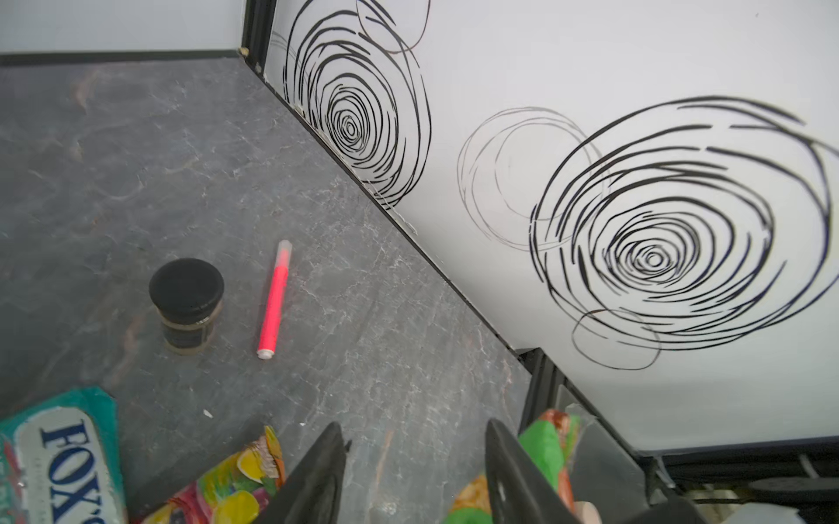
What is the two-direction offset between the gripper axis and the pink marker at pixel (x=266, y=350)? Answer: left 147 mm, down 113 mm
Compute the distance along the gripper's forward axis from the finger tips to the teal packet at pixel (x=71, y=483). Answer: 44 mm
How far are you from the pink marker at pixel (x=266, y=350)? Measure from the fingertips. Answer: 249 mm
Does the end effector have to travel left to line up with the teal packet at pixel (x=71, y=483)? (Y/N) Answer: Y
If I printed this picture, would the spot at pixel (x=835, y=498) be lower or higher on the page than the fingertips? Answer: lower
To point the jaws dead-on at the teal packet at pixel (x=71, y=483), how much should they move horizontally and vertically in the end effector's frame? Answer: left 208 mm, down 101 mm
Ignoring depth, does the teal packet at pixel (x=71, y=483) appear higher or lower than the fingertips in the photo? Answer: lower
